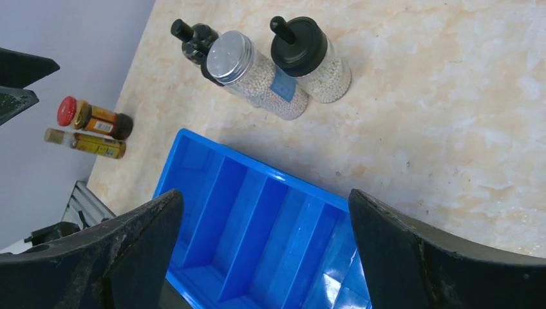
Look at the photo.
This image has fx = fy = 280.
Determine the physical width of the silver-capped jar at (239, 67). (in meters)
0.05 meters
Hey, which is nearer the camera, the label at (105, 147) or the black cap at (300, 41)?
the black cap
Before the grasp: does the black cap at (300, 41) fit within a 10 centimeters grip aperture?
yep
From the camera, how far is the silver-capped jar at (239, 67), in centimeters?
30 centimeters
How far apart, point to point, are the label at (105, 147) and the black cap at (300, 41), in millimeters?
538 millimeters
